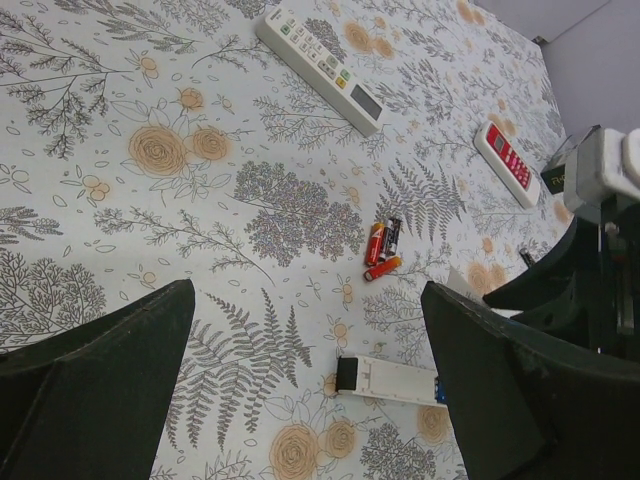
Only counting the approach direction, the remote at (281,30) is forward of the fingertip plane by 293 mm.
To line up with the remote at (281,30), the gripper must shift left.
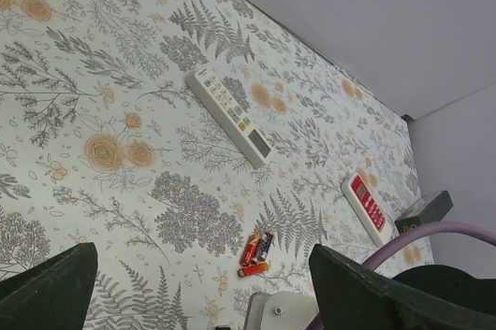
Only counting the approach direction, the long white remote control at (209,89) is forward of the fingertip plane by 326 mm.
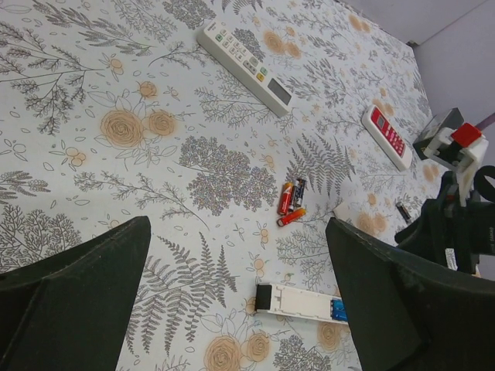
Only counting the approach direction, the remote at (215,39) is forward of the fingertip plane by 291 mm.
